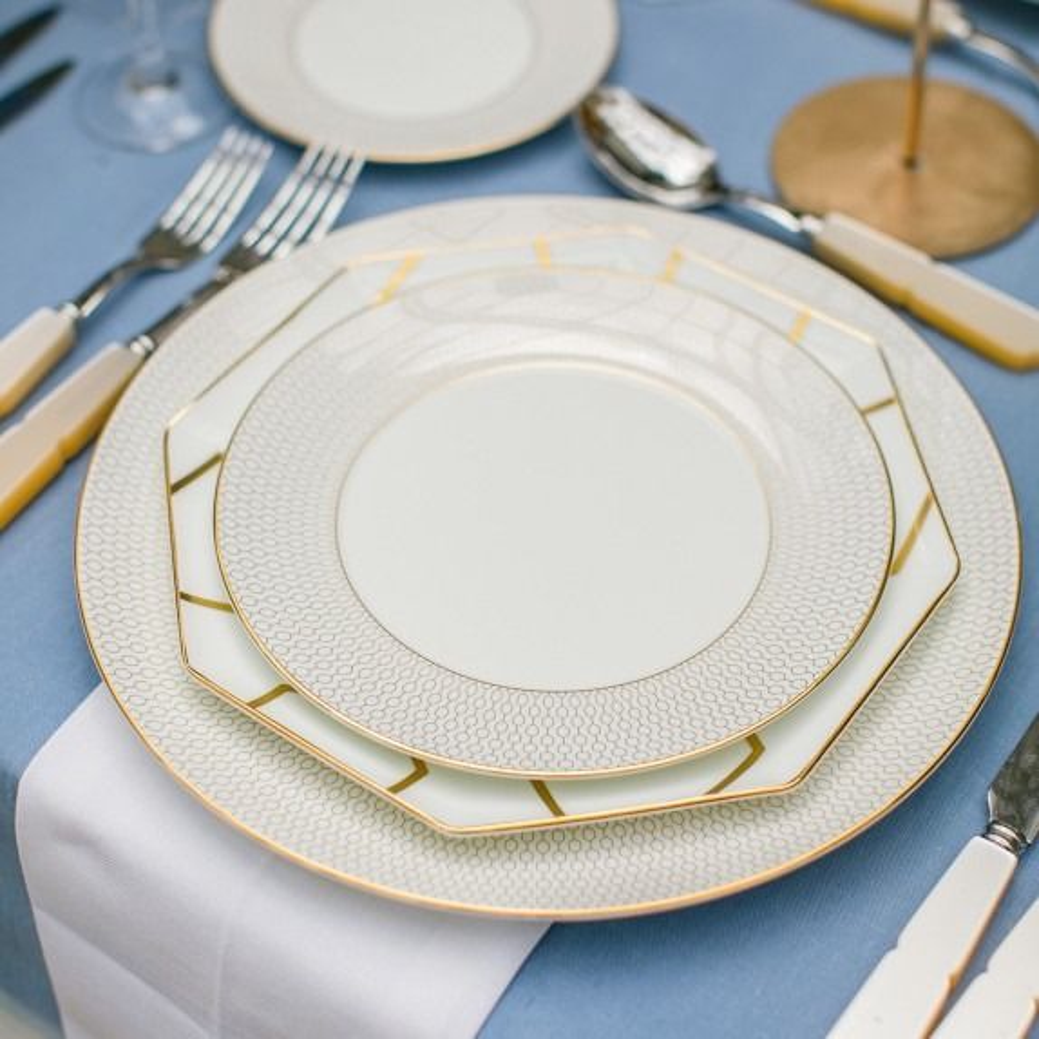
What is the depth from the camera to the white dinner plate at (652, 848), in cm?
60.9
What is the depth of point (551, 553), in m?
0.676
